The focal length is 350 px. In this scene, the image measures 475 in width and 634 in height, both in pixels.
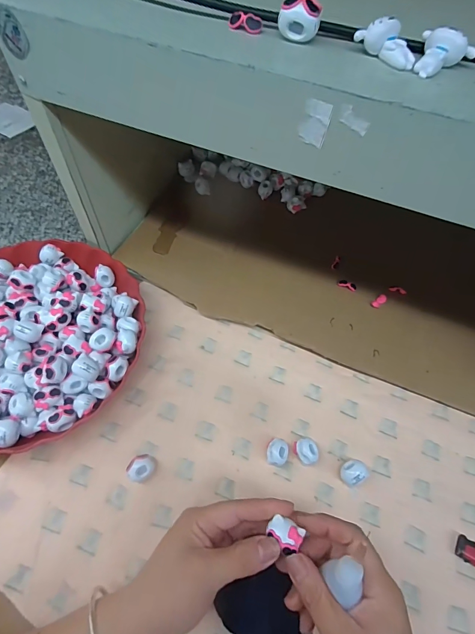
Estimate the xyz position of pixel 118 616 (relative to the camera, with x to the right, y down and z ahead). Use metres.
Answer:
(-0.080, 0.203, 0.235)

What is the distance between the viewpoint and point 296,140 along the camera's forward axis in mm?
225

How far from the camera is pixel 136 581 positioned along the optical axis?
0.247 meters

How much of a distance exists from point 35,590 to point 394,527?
1.056 feet

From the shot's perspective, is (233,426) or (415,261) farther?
(415,261)

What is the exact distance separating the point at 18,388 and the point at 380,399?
1.228 ft

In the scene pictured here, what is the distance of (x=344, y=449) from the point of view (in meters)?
0.363

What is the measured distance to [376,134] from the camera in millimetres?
204

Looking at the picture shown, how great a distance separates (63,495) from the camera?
32.8 cm

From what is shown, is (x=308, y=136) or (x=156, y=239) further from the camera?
(x=156, y=239)

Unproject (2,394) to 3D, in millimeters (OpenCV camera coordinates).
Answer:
(-224, 74, 332)

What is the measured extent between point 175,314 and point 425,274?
320 mm

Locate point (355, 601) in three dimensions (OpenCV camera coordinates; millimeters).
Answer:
(77, 185, 226)

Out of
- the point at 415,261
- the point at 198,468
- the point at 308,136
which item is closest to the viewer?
the point at 308,136

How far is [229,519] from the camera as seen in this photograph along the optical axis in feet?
0.858

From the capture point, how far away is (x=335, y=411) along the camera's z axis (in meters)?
0.382

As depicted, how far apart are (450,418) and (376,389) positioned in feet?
0.268

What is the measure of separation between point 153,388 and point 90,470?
0.099m

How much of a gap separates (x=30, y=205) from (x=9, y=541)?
0.438 meters

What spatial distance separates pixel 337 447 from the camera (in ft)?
1.195

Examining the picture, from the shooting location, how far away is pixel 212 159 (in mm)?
556

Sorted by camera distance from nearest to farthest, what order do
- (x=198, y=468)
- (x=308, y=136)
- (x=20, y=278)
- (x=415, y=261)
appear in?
(x=308, y=136), (x=198, y=468), (x=20, y=278), (x=415, y=261)
